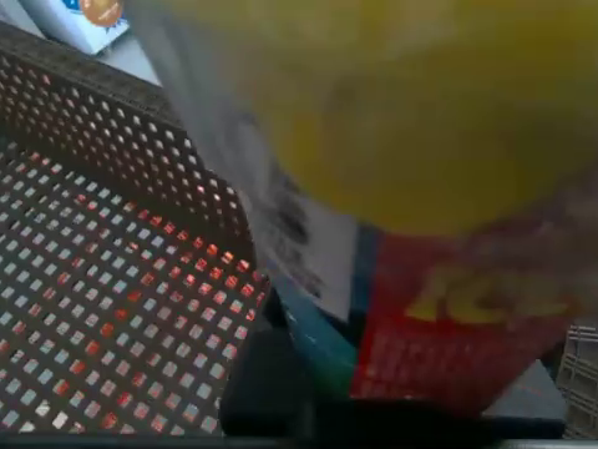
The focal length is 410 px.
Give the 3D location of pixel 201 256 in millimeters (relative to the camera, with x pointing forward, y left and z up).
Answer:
(248, 57, -19)

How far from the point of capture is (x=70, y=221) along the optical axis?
10.48 inches

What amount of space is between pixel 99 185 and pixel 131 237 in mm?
50

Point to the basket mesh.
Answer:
(75, 299)

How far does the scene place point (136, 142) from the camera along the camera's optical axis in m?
0.236

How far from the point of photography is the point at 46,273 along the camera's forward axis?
251 millimetres

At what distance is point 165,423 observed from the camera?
207 mm

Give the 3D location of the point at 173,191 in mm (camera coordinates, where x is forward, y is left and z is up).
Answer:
(241, 71, 19)

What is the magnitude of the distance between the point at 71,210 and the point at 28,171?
5.2cm

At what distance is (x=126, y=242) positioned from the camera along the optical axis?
25.4 centimetres

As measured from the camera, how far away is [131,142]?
238 mm

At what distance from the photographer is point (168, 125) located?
0.217 meters

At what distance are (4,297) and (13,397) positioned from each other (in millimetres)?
59

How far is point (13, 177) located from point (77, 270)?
0.307ft

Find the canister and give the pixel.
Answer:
(437,250)

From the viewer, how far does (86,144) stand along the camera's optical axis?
264 millimetres
